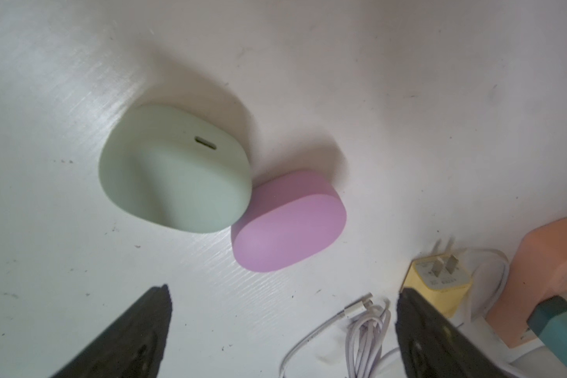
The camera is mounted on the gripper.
how much to move the arm left or right and up or down so it lines up with the pink headset case near [293, 221]
Use centimeters. Number only. Count right and down as positive. -> [+0.5, -0.4]
Along the gripper's axis, how far is the yellow charger near [438, 278] ahead of the jaws? Use centimeters. Number only. -> 7.6
How far should you strafe to line up with the yellow charger near [438, 278]? Use centimeters. Number only. Positive means right. -> +12.0
Along the direction of approach, how far does the pink headset case near [293, 221] lie ahead of the tips? Use centimeters. Number only. -> 3.6
